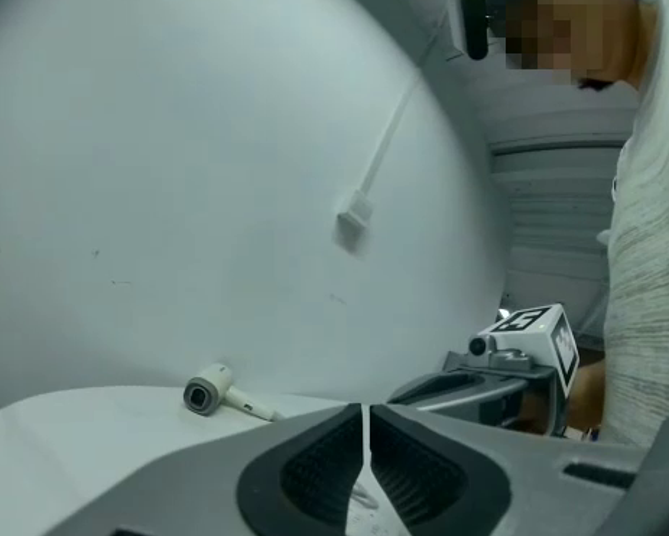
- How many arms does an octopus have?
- Eight
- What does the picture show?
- A gripper's view of a white table with a hair dryer on it against a pale wall, with a person and another device on the right.
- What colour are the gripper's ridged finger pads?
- Black
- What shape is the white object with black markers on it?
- Roughly a cube
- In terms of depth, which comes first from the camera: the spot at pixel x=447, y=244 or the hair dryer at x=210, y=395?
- Weighing the spot at pixel x=447, y=244 against the hair dryer at x=210, y=395 for camera distance, the nearer is the hair dryer at x=210, y=395.
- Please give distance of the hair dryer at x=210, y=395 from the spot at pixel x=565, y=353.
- The estimated distance from the spot at pixel x=565, y=353 to the hair dryer at x=210, y=395 is 513 mm.
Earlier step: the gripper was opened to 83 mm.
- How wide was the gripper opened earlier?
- 83 mm
